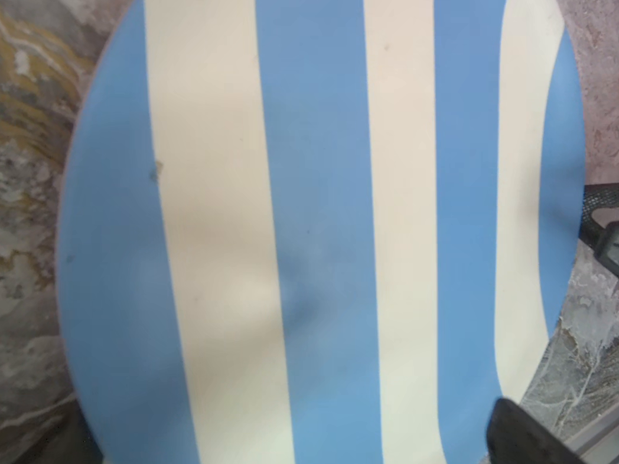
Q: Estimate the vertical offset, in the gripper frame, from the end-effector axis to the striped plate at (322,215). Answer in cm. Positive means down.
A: -3
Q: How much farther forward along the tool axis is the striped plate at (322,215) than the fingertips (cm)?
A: 4
